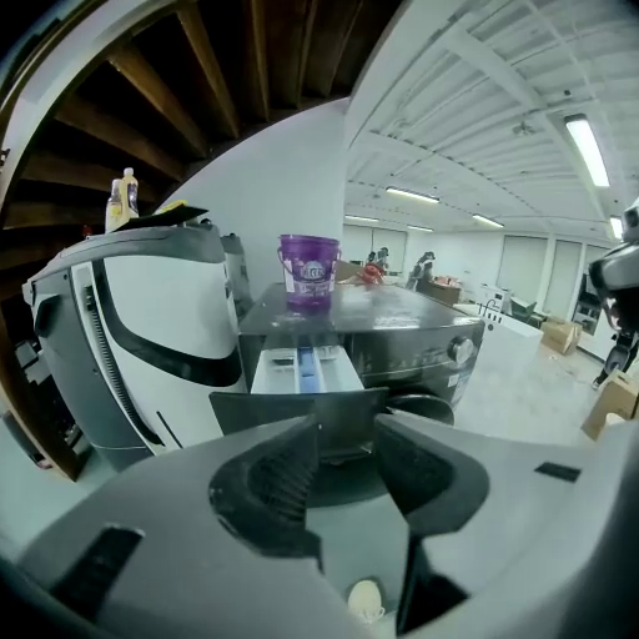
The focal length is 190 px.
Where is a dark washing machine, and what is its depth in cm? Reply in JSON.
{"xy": [409, 345], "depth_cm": 38.6}
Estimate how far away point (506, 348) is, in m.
2.106
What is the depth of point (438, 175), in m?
2.646
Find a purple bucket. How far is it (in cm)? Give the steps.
Pixel: (310, 258)
Endpoints: (283, 272), (335, 272)
Size in the image = 335 - 283 = 52 px
True size ~ 13.8 cm
Distance from the camera = focal length * true size / size in the image = 190 * 13.8 / 52 = 50.4 cm
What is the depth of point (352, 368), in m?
0.326
